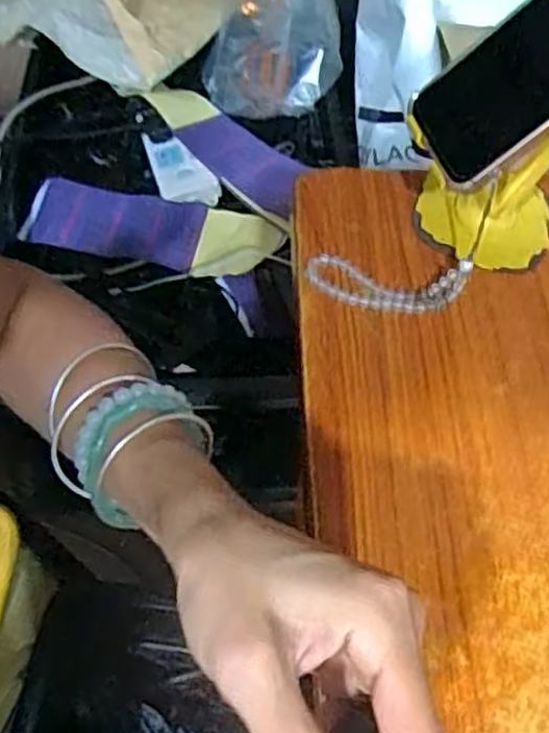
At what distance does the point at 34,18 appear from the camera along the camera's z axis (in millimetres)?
1029

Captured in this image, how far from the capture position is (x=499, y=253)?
47.5 cm

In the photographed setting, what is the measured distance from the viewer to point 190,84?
104.3 cm

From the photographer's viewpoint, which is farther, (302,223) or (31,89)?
(31,89)

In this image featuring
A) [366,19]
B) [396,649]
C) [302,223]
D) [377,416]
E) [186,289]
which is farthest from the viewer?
[186,289]

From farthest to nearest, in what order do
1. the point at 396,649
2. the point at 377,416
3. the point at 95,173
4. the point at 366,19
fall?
1. the point at 95,173
2. the point at 366,19
3. the point at 377,416
4. the point at 396,649

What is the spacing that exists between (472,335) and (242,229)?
0.496 metres

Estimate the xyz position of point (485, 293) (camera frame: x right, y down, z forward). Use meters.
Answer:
(0.131, -0.045, 0.461)

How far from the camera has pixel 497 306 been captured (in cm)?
45.9

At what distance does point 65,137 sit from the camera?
976 mm

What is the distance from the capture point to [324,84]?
1012 millimetres

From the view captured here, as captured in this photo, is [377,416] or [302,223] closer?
[377,416]

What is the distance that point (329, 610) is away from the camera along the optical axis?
0.232 m

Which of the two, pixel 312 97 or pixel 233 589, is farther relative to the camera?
pixel 312 97

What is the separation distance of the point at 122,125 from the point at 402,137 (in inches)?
15.24

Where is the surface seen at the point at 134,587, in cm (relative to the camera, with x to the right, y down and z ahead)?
(-13.7, 21.7, 76.2)

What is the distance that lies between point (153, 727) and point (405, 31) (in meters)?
0.675

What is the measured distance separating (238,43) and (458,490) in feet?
2.750

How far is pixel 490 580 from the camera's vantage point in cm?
37.3

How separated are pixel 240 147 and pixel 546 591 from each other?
0.744 meters

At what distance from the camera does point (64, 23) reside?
3.287 ft

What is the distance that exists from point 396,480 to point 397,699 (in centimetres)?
18.1

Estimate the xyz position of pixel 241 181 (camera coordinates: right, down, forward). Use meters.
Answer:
(-0.042, -0.234, 0.940)
